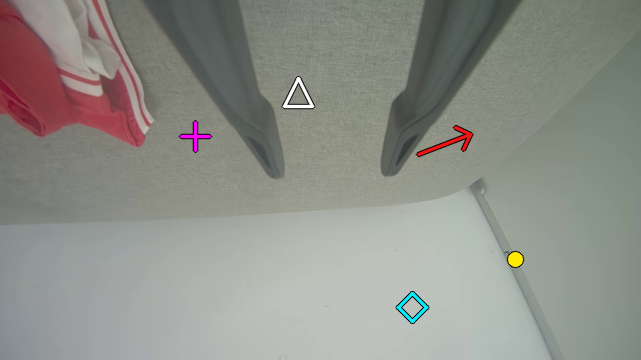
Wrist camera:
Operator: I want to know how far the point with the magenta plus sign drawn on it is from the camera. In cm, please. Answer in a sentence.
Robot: Along the camera's viewing axis, the point with the magenta plus sign drawn on it is 25.9 centimeters out.
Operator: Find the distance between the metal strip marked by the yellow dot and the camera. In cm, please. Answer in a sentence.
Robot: Measured from the camera, the metal strip marked by the yellow dot is 68.8 centimeters away.
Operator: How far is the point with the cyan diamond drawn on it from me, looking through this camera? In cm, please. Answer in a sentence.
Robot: The depth of the point with the cyan diamond drawn on it is 60.6 centimeters.
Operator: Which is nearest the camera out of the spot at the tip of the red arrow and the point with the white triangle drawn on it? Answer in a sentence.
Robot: Between the spot at the tip of the red arrow and the point with the white triangle drawn on it, the one more in the foreground is the point with the white triangle drawn on it.
